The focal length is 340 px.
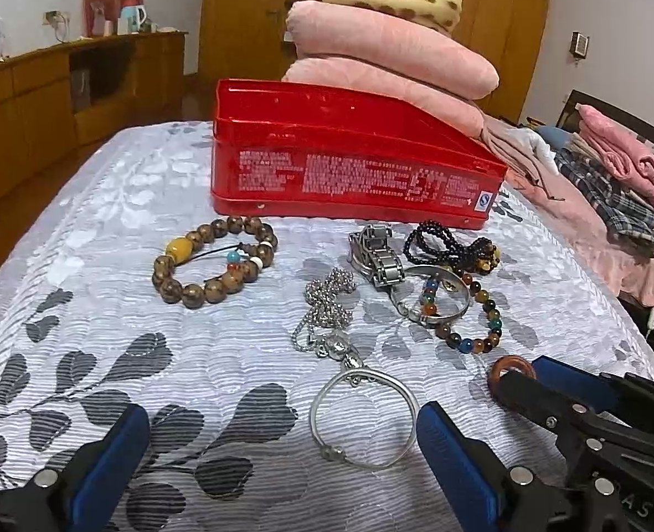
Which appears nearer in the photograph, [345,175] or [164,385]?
[164,385]

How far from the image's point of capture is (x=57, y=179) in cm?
115.2

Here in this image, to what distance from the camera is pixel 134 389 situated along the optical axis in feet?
0.380

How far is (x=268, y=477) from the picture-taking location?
10.2cm

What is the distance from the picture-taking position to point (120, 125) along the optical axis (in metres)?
1.685

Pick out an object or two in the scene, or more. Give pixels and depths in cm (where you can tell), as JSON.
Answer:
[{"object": "brown bead bracelet", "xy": [214, 261]}, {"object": "metal link watch band", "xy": [377, 259]}, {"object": "wooden cabinet", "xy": [34, 109], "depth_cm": 99.1}, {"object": "thin silver bangle", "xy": [364, 419]}, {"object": "brown wooden ring", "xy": [513, 365]}, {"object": "open red tin box", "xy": [355, 175], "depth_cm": 23.6}]

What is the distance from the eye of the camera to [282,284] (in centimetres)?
18.6

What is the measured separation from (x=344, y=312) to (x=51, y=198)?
1.454 metres

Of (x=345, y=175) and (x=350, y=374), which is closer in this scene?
(x=350, y=374)

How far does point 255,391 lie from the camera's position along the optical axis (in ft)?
0.426

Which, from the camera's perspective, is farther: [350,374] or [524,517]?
[350,374]

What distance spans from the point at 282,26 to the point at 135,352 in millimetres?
3917

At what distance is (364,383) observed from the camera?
14.5cm

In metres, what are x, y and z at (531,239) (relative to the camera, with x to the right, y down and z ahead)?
(0.226, -0.036, 0.326)

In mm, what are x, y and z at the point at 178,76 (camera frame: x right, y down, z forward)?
(-1136, -1596, 2274)

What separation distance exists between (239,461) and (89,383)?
0.073m

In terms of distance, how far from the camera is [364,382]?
14.6 cm

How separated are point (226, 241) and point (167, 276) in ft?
0.180
